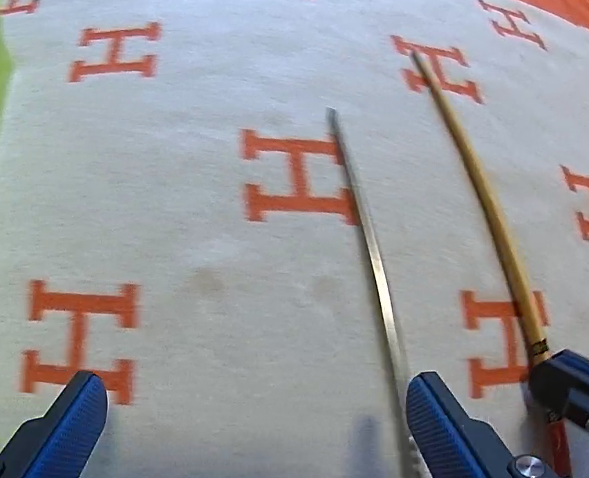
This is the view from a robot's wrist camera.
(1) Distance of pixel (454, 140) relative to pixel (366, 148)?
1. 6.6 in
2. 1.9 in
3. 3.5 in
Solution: 2.
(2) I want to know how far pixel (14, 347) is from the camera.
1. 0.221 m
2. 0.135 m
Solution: 2.
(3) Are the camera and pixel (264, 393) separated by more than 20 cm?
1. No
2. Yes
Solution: 1.
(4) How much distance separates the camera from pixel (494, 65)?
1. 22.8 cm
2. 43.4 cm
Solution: 1.
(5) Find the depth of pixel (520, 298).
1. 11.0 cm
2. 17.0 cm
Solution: 2.
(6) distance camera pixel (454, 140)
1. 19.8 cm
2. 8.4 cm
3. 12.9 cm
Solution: 1.
